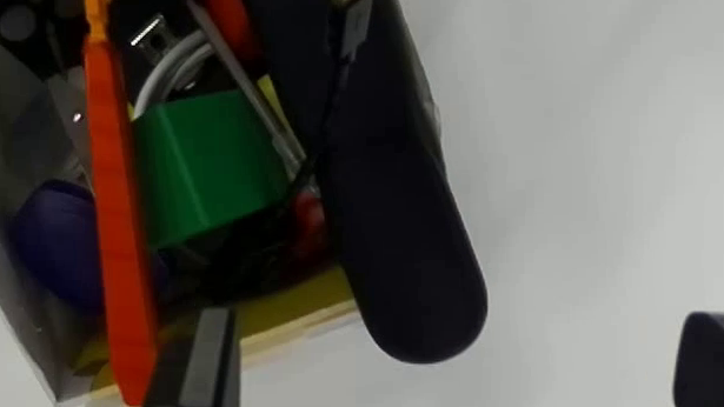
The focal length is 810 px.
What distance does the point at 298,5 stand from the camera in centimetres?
28.6

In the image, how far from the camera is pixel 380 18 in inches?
11.71

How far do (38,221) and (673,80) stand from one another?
12.55 inches

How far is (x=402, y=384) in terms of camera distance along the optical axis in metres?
0.438

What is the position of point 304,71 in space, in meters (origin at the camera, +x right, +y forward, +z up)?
(-0.021, 0.290, 0.047)

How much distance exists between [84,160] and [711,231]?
0.326 metres

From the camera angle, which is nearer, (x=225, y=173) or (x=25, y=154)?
(x=225, y=173)

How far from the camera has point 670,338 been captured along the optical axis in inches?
17.94

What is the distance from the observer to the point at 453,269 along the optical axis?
298mm

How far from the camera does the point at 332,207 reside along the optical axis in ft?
0.972

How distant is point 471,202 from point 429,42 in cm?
8.5

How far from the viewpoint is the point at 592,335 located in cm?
44.9

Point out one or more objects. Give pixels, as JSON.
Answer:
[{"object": "thin black USB cable", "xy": [356, 11]}]

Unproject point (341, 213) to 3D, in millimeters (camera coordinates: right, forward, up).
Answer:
(-8, 295, -4)

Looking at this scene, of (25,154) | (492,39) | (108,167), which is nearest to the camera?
(108,167)

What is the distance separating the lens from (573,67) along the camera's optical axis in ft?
1.382

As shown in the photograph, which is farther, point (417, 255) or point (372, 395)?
point (372, 395)

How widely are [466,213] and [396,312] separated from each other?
141 millimetres
